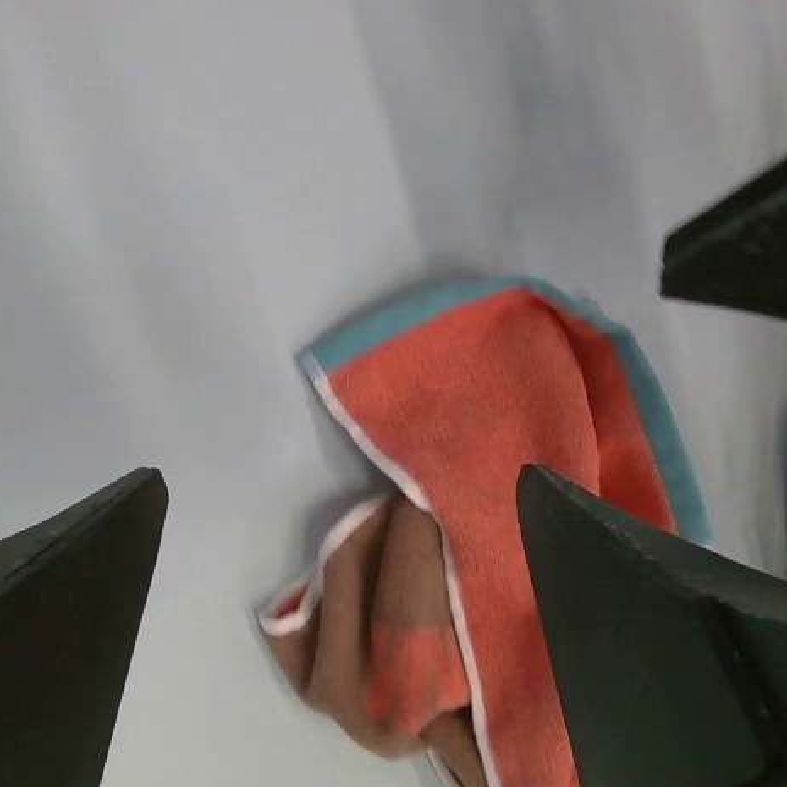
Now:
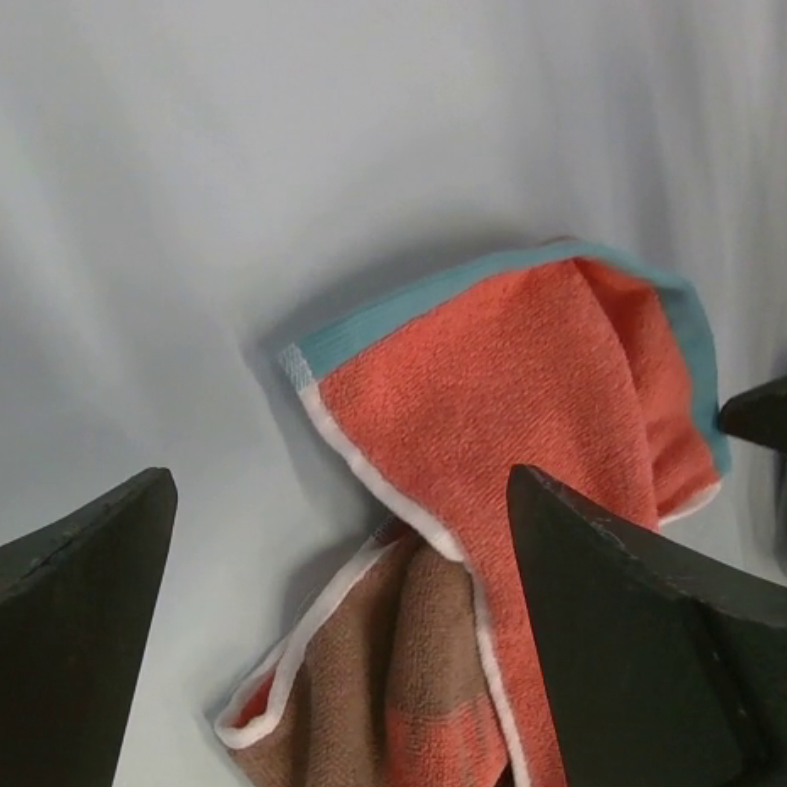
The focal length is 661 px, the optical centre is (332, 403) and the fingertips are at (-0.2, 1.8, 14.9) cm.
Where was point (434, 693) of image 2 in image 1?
[407, 612]
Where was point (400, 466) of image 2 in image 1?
[388, 438]
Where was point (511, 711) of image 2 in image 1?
[472, 649]
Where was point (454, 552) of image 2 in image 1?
[425, 505]
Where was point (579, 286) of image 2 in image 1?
[544, 323]
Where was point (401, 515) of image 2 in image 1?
[386, 472]
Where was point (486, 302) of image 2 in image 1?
[464, 327]
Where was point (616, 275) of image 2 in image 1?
[576, 322]
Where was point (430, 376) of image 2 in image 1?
[418, 380]
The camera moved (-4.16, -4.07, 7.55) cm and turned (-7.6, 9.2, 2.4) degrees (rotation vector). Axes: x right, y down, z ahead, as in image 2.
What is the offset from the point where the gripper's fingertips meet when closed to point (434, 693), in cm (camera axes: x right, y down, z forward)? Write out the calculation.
Match in image 1: (407, 612)
Lens distortion: small
Without the rotation = (407, 612) rotated by (7.6, -9.2, -2.4) degrees = (306, 517)
Shift in y = 517 − 693 = -176 px
Pixels from centre = 517 − 403 = 114 px
Depth = (focal length × move down − pixels from centre × move ahead) ÷ shift = (661 × (-4.07) − 114 × 7.55) ÷ (-176) = (-2690.27 − 860.7) ÷ (-176) = -3550.97 ÷ (-176) = 20.2 cm
Right of the camera = (x − centre x) × depth ÷ focal length = (434 − 332) × 20.2 ÷ 661 = 3.1 cm
Down from the camera = (y − centre y) × depth ÷ focal length = (693 − 403) × 20.2 ÷ 661 = 8.9 cm
Offset = (right, down, depth) − fingertips = (3.1, 8.9, 20.2) − (-0.2, 1.8, 14.9) = (3.3, 7.1, 5.3) cm
If I closed now, would that point be between the fingertips? no
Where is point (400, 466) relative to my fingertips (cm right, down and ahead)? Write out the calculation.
Match in image 1: (388, 438)
Lens distortion: small
Without the rotation = (388, 438) rotated by (7.6, -9.2, -2.4) degrees = (281, 350)
Shift in x = 281 − 400 = -119 px
Pixels from centre = 281 − 332 = -51 px
Depth = (focal length × move right − pixels from centre × move ahead) ÷ shift = (661 × (-4.16) − (-51) × 7.55) ÷ (-119) = (-2749.76 − (-385.05)) ÷ (-119) = -2364.71 ÷ (-119) = 19.9 cm
Right of the camera = (x − centre x) × depth ÷ focal length = (400 − 332) × 19.9 ÷ 661 = 2.0 cm
Down from the camera = (y − centre y) × depth ÷ focal length = (466 − 403) × 19.9 ÷ 661 = 1.9 cm
Offset = (right, down, depth) − fingertips = (2.0, 1.9, 19.9) − (-0.2, 1.8, 14.9) = (2.2, 0.1, 5.0) cm
If I closed now, would that point be between the fingertips? no
